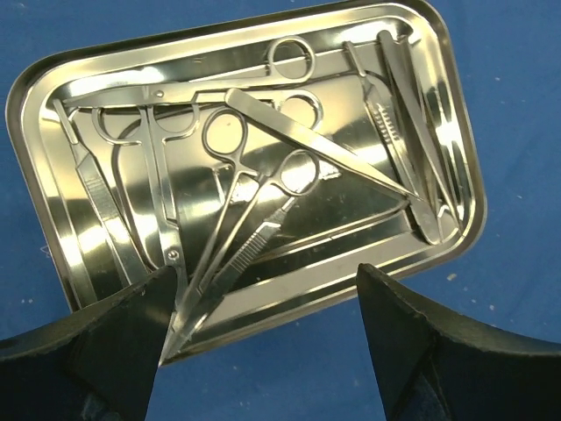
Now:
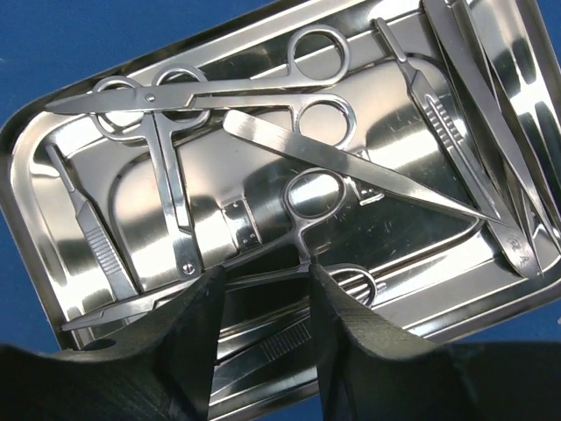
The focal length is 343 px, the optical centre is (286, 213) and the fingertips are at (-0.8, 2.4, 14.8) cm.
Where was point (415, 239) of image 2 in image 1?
[359, 210]
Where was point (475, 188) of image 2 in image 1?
[404, 176]
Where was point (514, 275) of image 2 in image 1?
[424, 243]
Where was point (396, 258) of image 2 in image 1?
[346, 223]
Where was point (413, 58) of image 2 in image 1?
[369, 75]
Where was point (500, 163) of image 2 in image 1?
[422, 162]
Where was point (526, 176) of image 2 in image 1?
[439, 170]
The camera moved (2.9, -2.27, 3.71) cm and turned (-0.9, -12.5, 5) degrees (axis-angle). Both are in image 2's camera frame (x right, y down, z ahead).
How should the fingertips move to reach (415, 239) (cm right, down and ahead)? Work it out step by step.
Match in image 1: (359, 210)
Lens distortion: small
With the camera's turn undone = (359, 210) rotated by (0.9, 12.5, -5) degrees = (442, 194)
Shift in y = 194 - 239 = -45 px
Pixels from centre = 194 - 213 = -19 px
Depth = (focal length * move down - pixels from centre * move ahead) / shift = (343 * (-2.27) - (-19) * 3.71) / (-45) = (-778.61 - (-70.49)) / (-45) = -708.12 / (-45) = 15.7 cm
Right of the camera = (x - centre x) * depth / focal length = (415 - 286) * 15.7 / 343 = 5.9 cm
Down from the camera = (y - centre y) * depth / focal length = (239 - 213) * 15.7 / 343 = 1.2 cm
From the fingertips = (right, down, depth) - fingertips = (5.9, 1.2, 15.7) - (-0.8, 2.4, 14.8) = (6.7, -1.2, 0.9) cm
Between the fingers? no
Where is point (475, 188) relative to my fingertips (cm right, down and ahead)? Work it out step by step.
Match in image 1: (404, 176)
Lens distortion: small
With the camera's turn undone = (404, 176) rotated by (0.9, 12.5, -5) degrees = (492, 151)
Shift in y = 151 - 188 = -37 px
Pixels from centre = 151 - 213 = -62 px
Depth = (focal length * move down - pixels from centre * move ahead) / shift = (343 * (-2.27) - (-62) * 3.71) / (-37) = (-778.61 - (-230.02)) / (-37) = -548.59 / (-37) = 14.8 cm
Right of the camera = (x - centre x) * depth / focal length = (475 - 286) * 14.8 / 343 = 8.2 cm
Down from the camera = (y - centre y) * depth / focal length = (188 - 213) * 14.8 / 343 = -1.1 cm
From the fingertips = (right, down, depth) - fingertips = (8.2, -1.1, 14.8) - (-0.8, 2.4, 14.8) = (9.0, -3.5, 0.0) cm
Between the fingers? no
